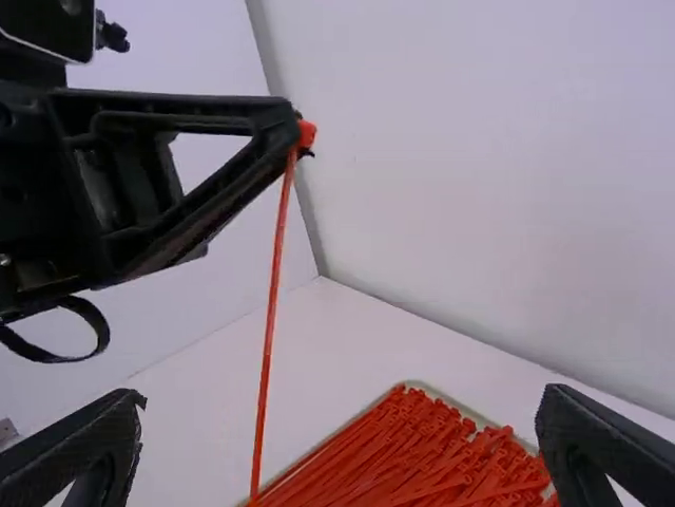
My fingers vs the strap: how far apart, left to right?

3.8 inches left

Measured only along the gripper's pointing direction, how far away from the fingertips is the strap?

2.2 inches

